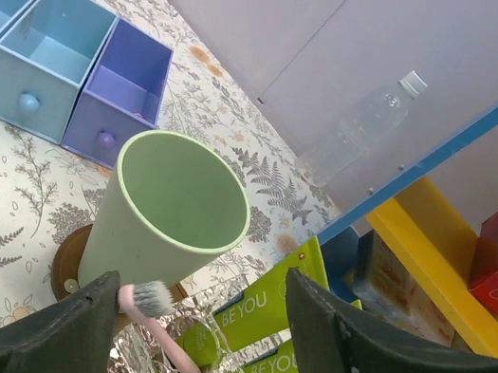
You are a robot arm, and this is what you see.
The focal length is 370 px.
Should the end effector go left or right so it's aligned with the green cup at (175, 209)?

Left

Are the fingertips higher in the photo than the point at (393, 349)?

Yes

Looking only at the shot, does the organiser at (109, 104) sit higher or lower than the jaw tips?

Higher

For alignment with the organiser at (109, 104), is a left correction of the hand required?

Yes

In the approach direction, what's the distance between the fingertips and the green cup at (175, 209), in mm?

About 110 mm

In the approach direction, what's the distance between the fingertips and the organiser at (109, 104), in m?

About 0.225 m

